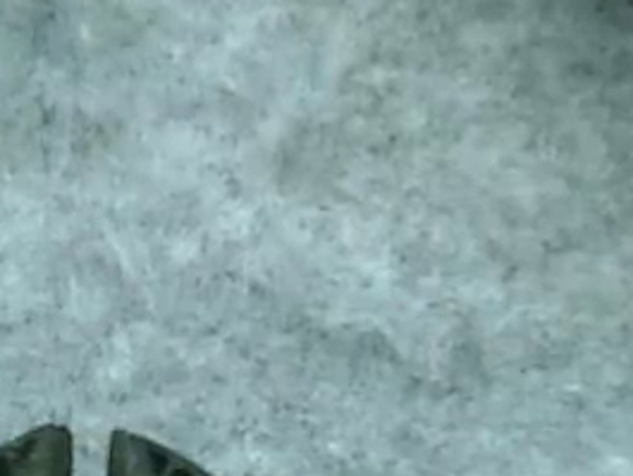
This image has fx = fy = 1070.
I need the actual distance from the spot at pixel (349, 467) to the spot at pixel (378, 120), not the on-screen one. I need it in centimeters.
4.6 cm
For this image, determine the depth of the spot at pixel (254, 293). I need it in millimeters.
143 mm
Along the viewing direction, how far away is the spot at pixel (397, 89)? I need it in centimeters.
15.0 cm
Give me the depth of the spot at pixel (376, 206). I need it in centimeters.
14.6 cm
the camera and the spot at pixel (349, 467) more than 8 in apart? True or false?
false
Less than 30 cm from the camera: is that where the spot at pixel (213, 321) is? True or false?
true
